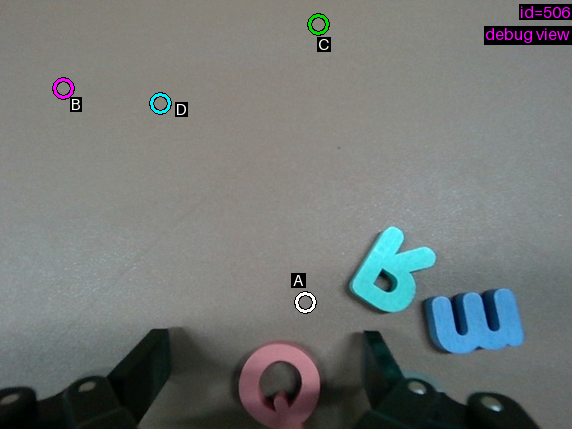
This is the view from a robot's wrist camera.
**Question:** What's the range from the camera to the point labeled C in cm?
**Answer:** 18.0 cm.

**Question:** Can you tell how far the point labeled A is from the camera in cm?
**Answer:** 15.2 cm.

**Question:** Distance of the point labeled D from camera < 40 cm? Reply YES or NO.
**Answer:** YES.

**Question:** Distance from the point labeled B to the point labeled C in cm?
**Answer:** 13.3 cm.

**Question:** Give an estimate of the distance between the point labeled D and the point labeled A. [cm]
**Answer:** 11.8 cm.

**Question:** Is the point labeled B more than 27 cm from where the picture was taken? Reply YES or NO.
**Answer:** NO.

